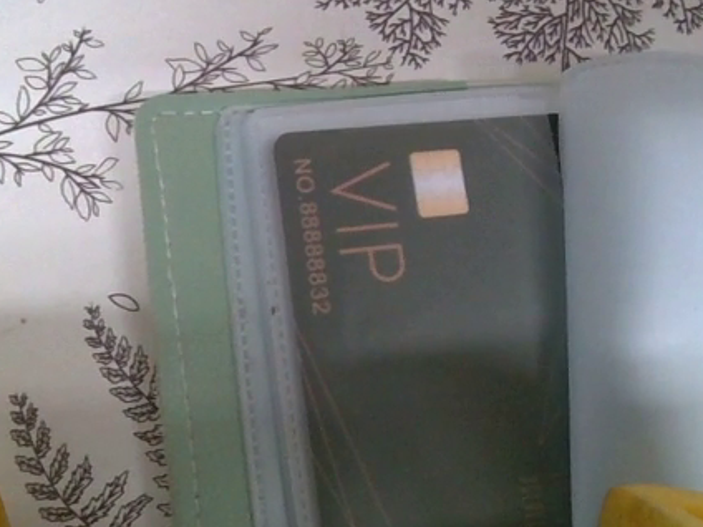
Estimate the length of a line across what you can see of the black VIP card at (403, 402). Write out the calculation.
Actual size ≈ 4.1 cm
Endpoints: (307, 409), (566, 391)
Size in pixels = √((566 − 307)² + (409 − 391)²) = 260 px
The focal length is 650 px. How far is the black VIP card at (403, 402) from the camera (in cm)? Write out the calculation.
Depth = focal length × actual size / size in pixels = 650 × 4.1 / 260 = 10.2 cm
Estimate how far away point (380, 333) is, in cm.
10.0
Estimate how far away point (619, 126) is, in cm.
10.4
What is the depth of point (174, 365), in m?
0.10
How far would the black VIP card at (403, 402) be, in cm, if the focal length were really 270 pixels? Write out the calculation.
Depth = focal length × actual size / size in pixels = 270 × 4.1 / 260 = 4.3 cm
